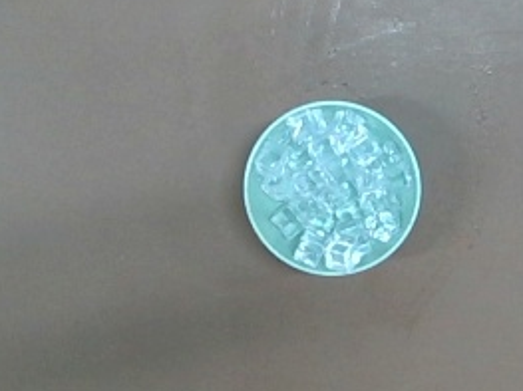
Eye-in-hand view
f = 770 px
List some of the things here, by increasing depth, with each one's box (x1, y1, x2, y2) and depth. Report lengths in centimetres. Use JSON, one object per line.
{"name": "clear ice cube", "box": [300, 107, 330, 137], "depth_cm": 58.3}
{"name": "clear ice cube", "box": [328, 113, 370, 155], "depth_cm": 58.6}
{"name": "clear ice cube", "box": [255, 139, 286, 179], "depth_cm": 58.8}
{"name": "light green bowl", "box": [245, 101, 422, 276], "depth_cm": 59.0}
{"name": "clear ice cube", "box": [346, 137, 382, 167], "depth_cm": 59.1}
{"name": "clear ice cube", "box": [259, 175, 292, 202], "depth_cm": 59.5}
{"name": "clear ice cube", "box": [324, 236, 364, 274], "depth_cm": 59.6}
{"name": "clear ice cube", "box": [348, 163, 388, 195], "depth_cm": 59.6}
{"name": "clear ice cube", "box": [294, 230, 326, 270], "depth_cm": 59.6}
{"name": "clear ice cube", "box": [368, 210, 400, 244], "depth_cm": 59.6}
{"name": "clear ice cube", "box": [290, 169, 328, 198], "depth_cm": 59.7}
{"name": "clear ice cube", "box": [270, 206, 302, 240], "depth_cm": 59.7}
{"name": "clear ice cube", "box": [358, 185, 396, 216], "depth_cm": 59.9}
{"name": "clear ice cube", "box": [332, 195, 362, 228], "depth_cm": 60.1}

